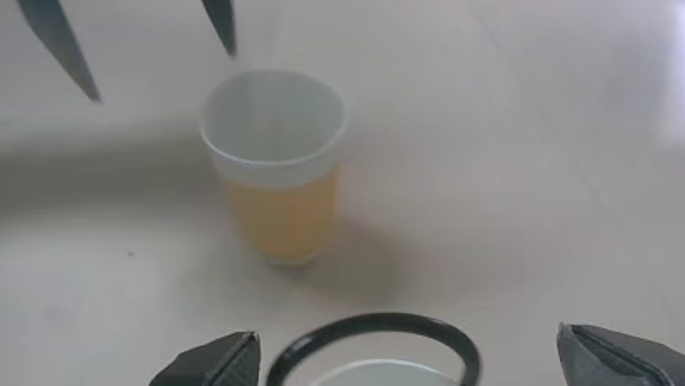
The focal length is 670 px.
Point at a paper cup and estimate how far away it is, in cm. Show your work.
Position in the image: (274, 126)
Opposite edges: (259, 252), (278, 72)
Size in pixels = √((278 - 259)² + (252 - 72)²) = 181 px
Actual size ≈ 9.5 cm
Distance = focal length · actual size / size in pixels = 670 · 9.5 / 181 = 35.2 cm
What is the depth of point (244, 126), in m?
0.343
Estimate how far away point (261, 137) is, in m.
0.350
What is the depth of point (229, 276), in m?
0.371
